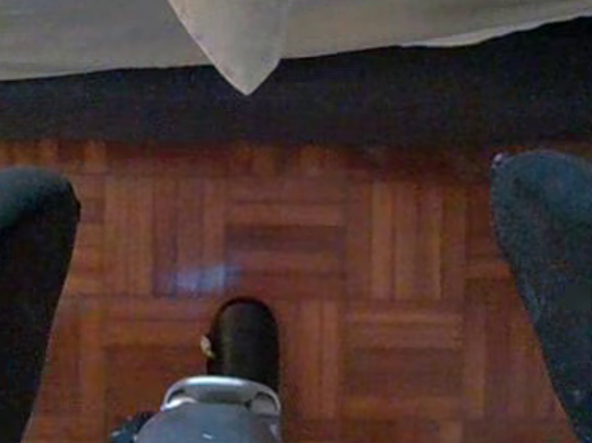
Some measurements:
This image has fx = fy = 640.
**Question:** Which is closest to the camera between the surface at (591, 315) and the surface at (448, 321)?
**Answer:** the surface at (591, 315)

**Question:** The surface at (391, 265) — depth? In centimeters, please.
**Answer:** 68.9 cm

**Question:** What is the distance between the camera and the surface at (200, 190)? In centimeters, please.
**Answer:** 67.1 cm

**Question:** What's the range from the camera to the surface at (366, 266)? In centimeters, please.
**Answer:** 68.6 cm

